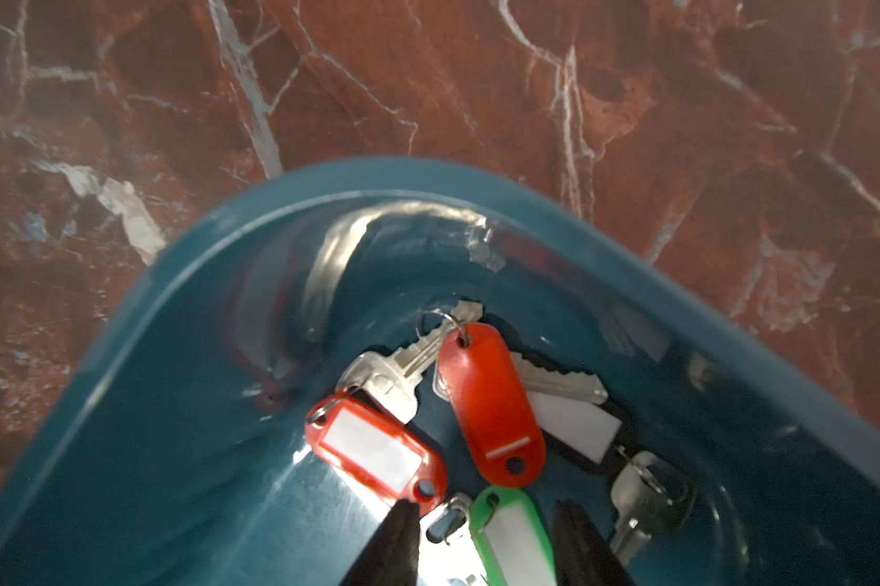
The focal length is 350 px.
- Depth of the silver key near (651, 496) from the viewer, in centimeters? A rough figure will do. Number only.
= 11
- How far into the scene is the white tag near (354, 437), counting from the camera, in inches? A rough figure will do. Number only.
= 4
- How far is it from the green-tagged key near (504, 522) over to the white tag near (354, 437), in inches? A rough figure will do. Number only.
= 2
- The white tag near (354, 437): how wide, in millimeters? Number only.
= 13
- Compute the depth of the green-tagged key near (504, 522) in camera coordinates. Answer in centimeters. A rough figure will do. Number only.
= 11
